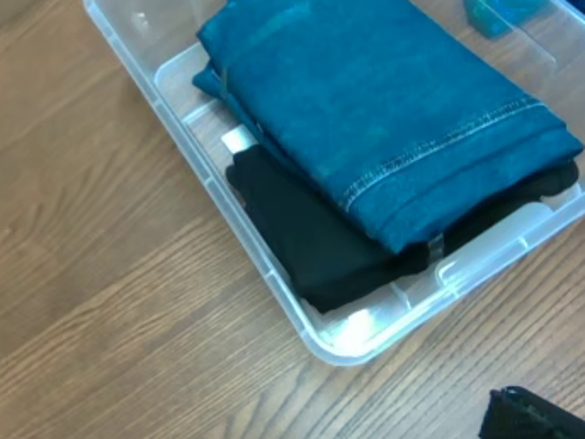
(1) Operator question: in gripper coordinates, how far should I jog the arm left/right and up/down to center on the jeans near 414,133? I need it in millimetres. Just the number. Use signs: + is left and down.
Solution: (-134, 53)
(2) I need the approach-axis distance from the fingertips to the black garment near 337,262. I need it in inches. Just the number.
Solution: 10.9
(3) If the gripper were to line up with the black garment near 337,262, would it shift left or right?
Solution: right
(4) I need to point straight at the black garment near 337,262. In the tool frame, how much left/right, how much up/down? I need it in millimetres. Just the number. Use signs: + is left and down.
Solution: (-80, 141)
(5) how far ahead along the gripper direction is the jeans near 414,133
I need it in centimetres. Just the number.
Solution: 31.1
